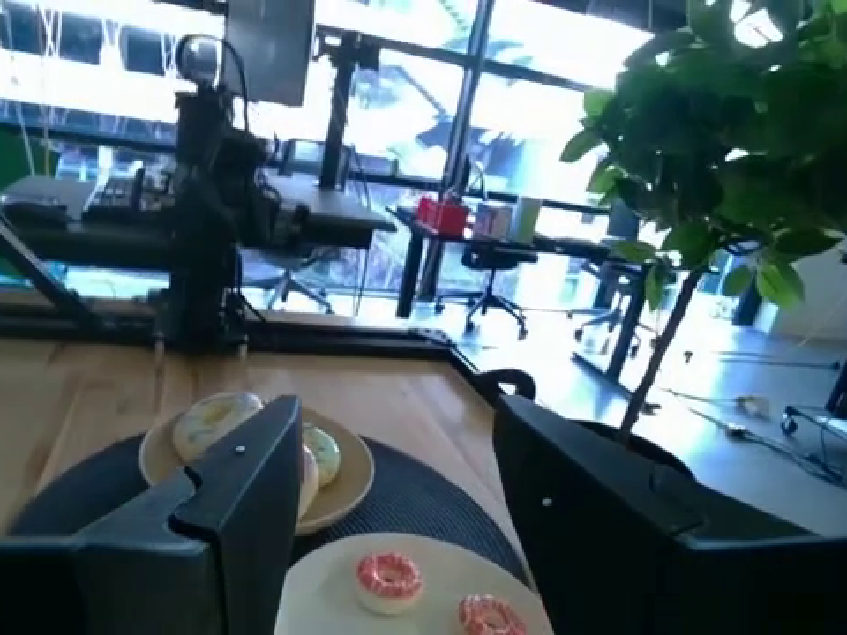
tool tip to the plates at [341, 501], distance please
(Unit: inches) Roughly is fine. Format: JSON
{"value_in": 15}
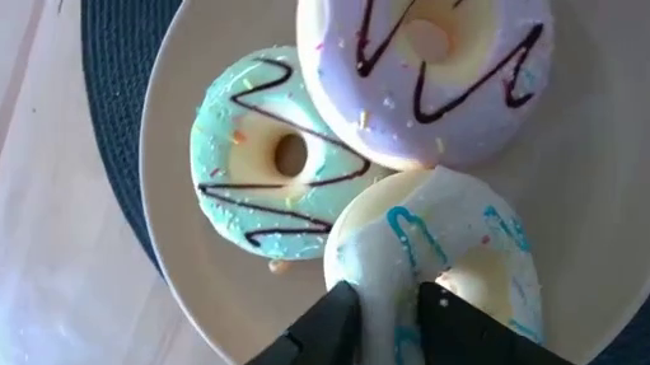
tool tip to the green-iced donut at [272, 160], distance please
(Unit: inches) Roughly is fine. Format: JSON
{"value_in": 3}
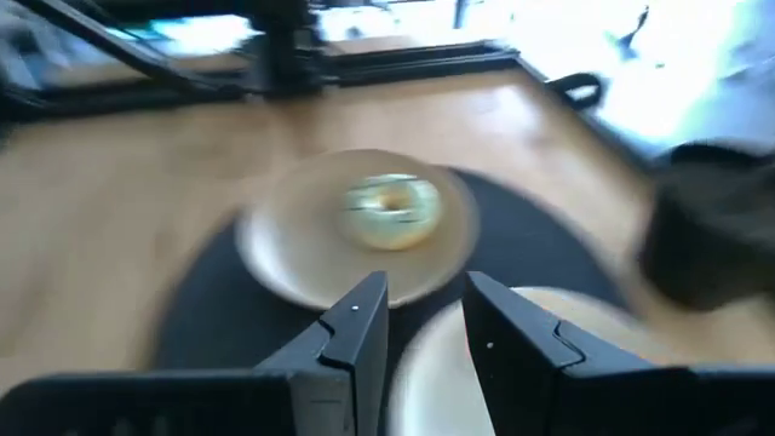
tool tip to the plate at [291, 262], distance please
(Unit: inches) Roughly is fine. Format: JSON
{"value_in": 10}
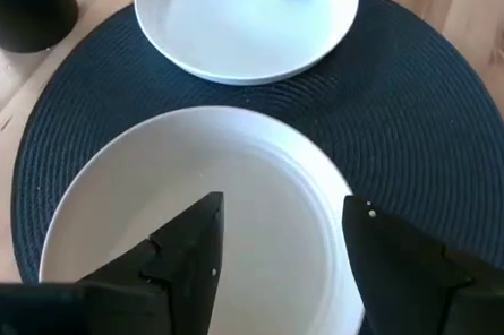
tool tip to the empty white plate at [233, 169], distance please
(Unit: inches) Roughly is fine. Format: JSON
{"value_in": 6}
